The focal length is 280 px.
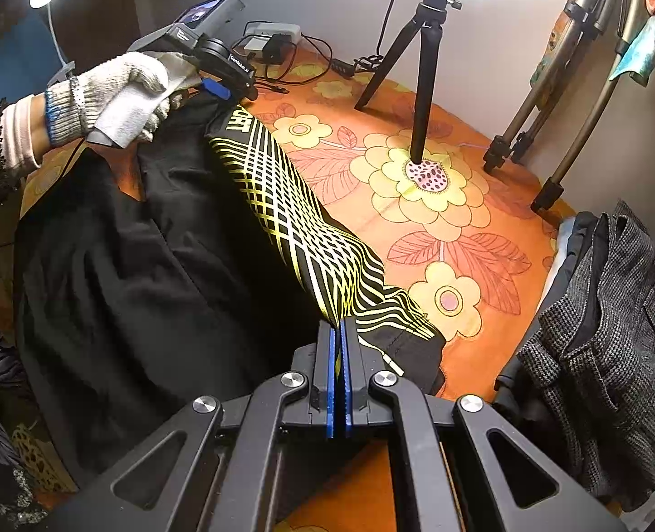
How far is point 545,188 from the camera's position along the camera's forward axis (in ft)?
0.829

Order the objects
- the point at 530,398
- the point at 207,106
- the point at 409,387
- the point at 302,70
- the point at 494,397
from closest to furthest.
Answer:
the point at 409,387
the point at 530,398
the point at 494,397
the point at 207,106
the point at 302,70

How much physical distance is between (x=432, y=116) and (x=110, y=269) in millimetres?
439

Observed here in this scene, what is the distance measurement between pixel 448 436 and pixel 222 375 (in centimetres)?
14.4

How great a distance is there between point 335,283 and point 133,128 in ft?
0.795

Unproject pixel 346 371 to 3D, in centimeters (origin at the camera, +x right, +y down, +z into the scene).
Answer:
(0.6, 3.4, 8.6)

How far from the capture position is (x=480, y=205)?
27.0 cm

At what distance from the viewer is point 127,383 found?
0.514ft

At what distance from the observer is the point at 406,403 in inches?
2.67

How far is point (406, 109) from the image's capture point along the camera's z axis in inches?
13.78

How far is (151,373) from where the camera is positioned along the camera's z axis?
15.9 centimetres

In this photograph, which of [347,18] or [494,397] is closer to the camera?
[494,397]

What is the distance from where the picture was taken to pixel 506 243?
249 mm

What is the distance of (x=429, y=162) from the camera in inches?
11.68

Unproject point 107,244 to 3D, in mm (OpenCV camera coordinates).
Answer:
(-207, -17, 204)

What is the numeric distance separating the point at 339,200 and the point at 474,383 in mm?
200

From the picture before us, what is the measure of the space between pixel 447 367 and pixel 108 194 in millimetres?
358

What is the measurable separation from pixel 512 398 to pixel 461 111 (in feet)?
1.289

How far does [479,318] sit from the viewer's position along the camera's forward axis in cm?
21.0

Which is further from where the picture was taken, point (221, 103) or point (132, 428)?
point (221, 103)

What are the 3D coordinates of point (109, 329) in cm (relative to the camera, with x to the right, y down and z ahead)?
(-17.5, 5.3, 17.1)

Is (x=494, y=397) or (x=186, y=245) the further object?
(x=186, y=245)

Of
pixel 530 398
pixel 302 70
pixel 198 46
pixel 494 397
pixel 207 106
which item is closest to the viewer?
pixel 530 398
